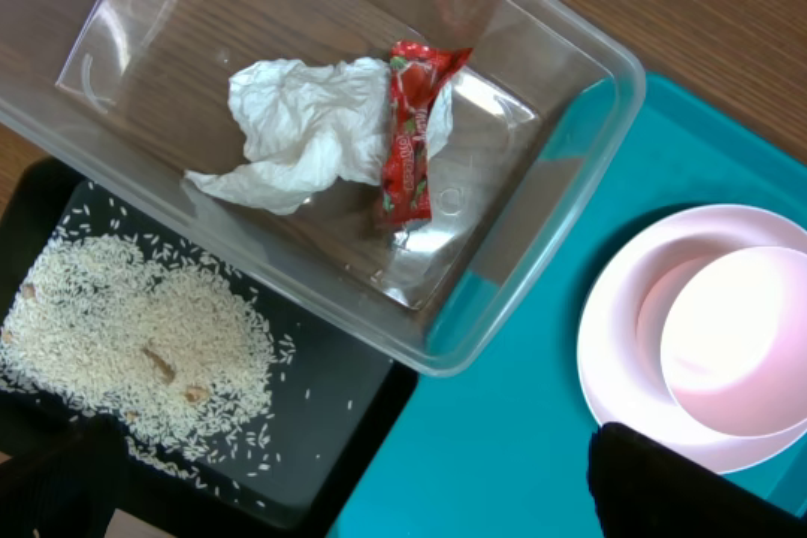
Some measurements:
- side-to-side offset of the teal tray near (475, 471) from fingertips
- right 8.4 cm
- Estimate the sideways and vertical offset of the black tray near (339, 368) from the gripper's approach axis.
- left 1.5 cm and down 14.0 cm
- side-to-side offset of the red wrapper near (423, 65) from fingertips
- right 3.9 cm
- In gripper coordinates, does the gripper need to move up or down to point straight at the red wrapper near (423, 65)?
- up
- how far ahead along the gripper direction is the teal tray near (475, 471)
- about 18.2 cm
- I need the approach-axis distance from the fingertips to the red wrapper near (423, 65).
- about 25.5 cm
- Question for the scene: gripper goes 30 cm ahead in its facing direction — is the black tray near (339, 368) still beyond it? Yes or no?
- no
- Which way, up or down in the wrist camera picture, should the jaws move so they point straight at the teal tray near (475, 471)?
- down
